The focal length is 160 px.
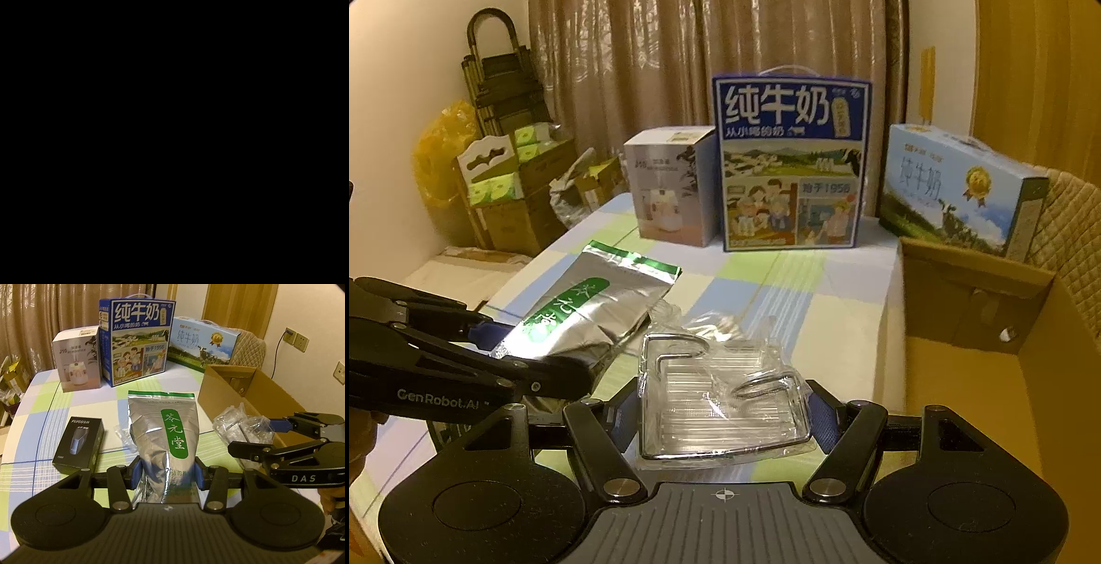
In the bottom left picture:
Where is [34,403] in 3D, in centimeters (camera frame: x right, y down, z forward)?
(-43.2, -5.4, 38.6)

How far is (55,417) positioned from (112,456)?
0.214 m

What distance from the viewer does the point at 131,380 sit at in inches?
20.65

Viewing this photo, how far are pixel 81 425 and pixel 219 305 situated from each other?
2.489ft

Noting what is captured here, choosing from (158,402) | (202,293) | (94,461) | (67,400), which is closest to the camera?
(158,402)

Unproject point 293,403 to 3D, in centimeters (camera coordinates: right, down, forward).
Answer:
(35.9, -4.7, 35.7)

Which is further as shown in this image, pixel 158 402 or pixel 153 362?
pixel 153 362

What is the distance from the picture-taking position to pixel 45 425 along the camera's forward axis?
33.9cm

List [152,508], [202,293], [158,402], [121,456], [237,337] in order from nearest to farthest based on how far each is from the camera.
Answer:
[152,508] → [158,402] → [121,456] → [237,337] → [202,293]

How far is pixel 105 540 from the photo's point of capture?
0.039 m

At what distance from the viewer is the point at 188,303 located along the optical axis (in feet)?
2.292

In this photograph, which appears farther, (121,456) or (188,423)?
(121,456)

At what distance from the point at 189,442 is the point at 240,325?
2.866 feet

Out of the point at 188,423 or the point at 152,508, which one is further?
the point at 188,423

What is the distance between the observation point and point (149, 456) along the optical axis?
0.433ft

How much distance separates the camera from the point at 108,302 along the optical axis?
12.03 inches

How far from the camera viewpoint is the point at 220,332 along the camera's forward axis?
0.508 meters

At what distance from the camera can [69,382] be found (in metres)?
0.425

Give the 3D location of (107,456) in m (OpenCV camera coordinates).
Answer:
(-0.127, 0.077, 0.316)

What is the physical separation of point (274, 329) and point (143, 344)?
85.3 centimetres

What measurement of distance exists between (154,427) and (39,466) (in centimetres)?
31.0

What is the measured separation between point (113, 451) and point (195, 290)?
2.668 ft

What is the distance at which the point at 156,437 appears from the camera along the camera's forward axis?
0.139m
